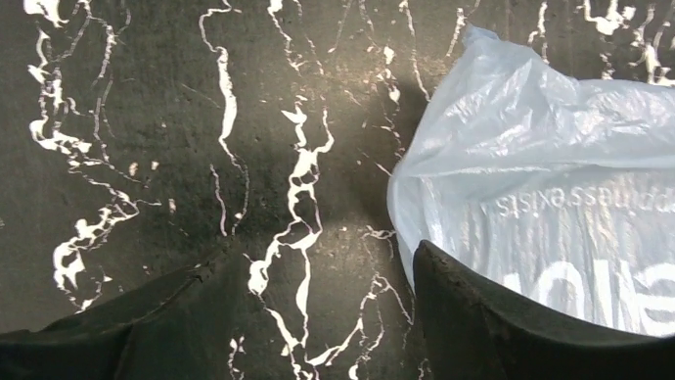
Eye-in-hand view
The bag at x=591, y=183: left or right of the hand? That's right.
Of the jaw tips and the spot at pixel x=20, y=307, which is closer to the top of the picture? The jaw tips are nearer the top of the picture than the spot at pixel x=20, y=307.
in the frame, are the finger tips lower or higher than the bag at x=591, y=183 The finger tips are lower in the frame.
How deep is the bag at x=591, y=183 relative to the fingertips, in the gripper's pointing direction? About 61 mm along the axis.
